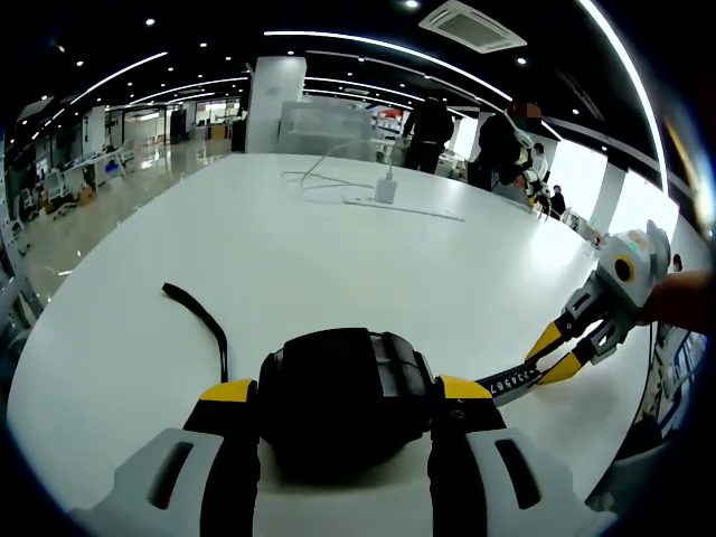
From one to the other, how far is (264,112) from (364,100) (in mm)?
2939

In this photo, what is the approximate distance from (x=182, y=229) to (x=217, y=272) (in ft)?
0.49

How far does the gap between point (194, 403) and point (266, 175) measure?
618 mm

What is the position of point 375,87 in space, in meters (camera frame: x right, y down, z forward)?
(0.566, -4.733, 4.676)

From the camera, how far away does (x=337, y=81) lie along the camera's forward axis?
4.56 meters

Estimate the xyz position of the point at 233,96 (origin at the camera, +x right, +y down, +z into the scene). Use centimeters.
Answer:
(-278.8, -408.9, 382.1)

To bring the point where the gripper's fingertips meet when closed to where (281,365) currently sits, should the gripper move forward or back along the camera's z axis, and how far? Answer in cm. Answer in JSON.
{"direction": "back", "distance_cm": 2.6}

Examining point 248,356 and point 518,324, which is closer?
point 248,356

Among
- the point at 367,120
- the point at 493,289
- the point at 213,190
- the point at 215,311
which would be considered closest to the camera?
the point at 215,311

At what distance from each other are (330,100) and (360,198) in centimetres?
609.8

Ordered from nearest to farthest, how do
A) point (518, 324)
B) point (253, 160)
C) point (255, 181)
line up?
point (518, 324)
point (255, 181)
point (253, 160)

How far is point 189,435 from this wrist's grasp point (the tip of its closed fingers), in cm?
8.8

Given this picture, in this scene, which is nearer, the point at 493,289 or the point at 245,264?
the point at 245,264

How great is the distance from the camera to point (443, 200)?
0.67 m

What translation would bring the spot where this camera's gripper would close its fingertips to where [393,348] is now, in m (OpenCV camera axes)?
(0.013, -0.028, -0.025)

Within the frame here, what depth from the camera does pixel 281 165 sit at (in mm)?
731

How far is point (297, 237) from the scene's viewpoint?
0.33m

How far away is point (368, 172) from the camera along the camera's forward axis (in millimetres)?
795

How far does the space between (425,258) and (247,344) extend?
268mm

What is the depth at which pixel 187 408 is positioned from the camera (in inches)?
4.52

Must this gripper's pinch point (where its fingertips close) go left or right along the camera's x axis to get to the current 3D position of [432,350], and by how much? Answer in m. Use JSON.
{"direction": "right", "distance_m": 0.069}

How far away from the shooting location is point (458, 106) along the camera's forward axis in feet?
15.30

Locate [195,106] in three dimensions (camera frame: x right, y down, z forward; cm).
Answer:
(-380.8, -399.7, 365.5)

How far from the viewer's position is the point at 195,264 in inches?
9.53

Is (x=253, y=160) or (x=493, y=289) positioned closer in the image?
(x=493, y=289)

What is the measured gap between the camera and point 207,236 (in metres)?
0.29

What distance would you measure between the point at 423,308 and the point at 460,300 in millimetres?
61
